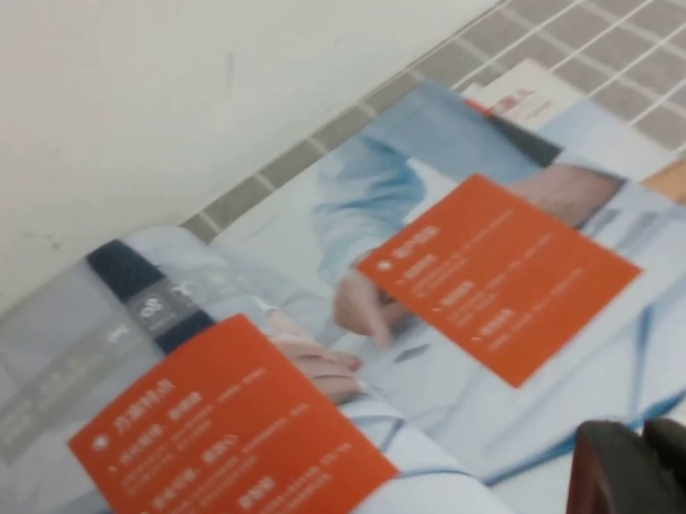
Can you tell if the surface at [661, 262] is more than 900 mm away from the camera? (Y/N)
N
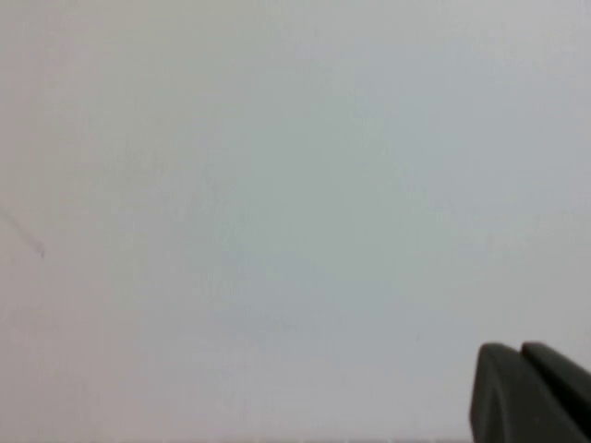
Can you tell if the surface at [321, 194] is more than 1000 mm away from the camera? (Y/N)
N
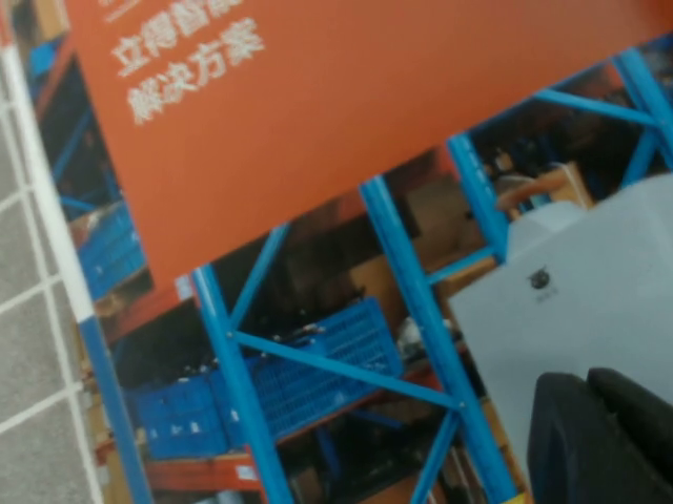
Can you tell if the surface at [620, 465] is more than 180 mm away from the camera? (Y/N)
N
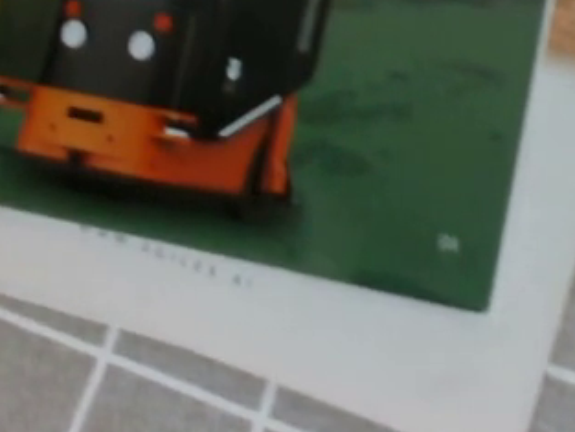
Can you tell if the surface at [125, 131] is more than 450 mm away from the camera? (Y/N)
N
